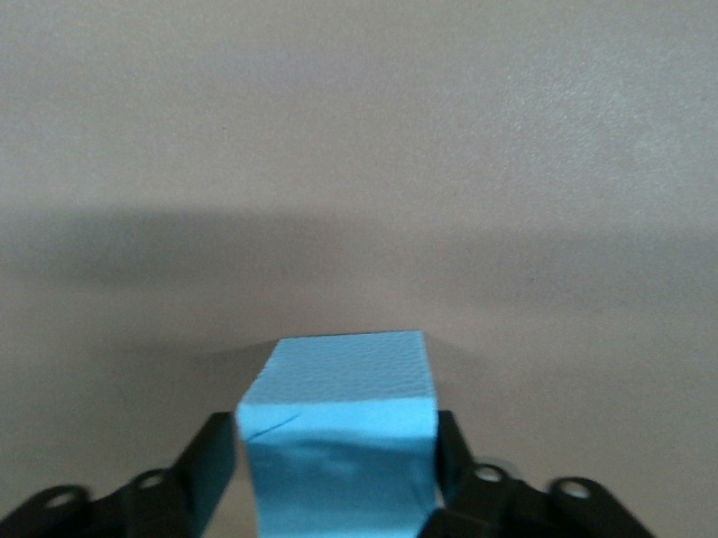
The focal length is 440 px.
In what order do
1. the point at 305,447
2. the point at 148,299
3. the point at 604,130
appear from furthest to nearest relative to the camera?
the point at 148,299 → the point at 604,130 → the point at 305,447

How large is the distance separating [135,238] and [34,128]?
57 mm

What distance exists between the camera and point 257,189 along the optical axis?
0.169m

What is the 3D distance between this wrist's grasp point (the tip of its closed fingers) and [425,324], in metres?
0.055

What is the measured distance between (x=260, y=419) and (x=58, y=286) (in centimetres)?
12.0

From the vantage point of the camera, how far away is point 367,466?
12.5 centimetres

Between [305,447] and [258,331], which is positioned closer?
[305,447]

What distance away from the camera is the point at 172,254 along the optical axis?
176 mm

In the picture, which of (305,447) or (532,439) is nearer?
(305,447)

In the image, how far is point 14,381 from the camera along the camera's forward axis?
19.1 cm

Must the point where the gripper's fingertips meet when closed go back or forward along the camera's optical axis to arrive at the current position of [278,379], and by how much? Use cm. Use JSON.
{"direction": "back", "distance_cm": 2.4}

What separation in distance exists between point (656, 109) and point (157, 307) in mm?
208

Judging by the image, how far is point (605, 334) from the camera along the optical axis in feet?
0.574

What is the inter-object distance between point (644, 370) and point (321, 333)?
0.440 feet

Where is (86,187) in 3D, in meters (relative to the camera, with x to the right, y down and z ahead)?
(-0.110, -0.033, 0.172)

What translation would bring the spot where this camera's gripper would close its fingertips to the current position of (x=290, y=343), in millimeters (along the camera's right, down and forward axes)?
(-18, -30, 11)

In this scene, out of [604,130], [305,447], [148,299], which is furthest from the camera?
[148,299]

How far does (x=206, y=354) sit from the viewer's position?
184 mm

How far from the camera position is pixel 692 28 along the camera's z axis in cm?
15.2

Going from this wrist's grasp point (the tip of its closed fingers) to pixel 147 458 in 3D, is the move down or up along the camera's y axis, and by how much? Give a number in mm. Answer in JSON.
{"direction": "down", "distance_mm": 26}

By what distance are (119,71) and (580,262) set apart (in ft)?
0.630

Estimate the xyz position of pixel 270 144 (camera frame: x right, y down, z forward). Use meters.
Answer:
(-0.035, -0.049, 0.166)

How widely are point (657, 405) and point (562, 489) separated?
0.356 feet

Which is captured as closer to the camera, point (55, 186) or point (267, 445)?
point (267, 445)

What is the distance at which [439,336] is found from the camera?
178 millimetres

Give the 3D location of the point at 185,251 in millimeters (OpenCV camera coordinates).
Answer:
(-71, -8, 175)

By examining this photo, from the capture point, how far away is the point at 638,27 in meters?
0.152
